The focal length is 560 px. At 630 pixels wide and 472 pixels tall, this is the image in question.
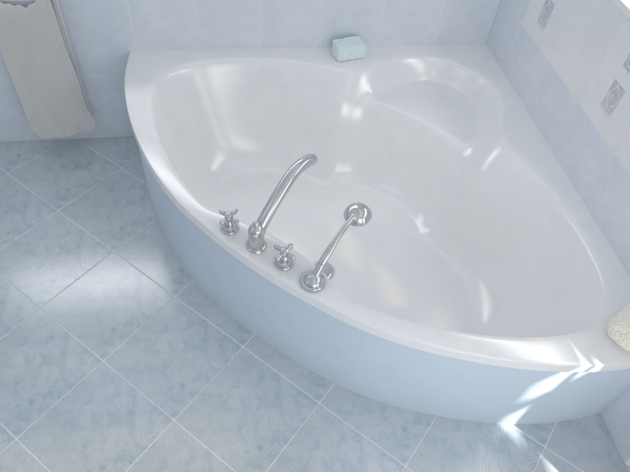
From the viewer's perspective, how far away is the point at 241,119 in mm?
2415

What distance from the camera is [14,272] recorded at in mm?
2080

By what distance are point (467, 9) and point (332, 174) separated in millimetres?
896

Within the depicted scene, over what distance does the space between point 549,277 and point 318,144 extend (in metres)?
1.09

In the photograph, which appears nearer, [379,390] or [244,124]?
[379,390]

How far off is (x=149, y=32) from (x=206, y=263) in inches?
39.4

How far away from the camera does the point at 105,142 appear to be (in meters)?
2.56

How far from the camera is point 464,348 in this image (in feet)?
4.94

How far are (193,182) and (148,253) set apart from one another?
0.34 m

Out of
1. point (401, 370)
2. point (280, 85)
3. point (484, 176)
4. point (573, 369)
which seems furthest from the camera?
point (280, 85)

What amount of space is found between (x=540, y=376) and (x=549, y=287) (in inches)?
16.2

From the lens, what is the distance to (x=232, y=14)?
7.26ft

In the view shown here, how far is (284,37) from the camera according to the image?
7.64ft

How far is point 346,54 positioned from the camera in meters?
2.31

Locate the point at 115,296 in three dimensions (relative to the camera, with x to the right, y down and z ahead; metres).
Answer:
(-0.73, 0.22, 2.05)

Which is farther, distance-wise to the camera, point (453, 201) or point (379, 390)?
point (453, 201)

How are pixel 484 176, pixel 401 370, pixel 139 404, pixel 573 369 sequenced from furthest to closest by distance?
pixel 484 176 → pixel 139 404 → pixel 401 370 → pixel 573 369

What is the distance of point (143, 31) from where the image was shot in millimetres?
2214

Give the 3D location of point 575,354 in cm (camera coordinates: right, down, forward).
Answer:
(71, 32, 152)

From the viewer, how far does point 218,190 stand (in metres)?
2.39

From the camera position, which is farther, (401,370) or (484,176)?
(484,176)

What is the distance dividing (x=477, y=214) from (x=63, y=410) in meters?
1.60

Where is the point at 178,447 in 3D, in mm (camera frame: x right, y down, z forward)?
(-421, 655, 1721)
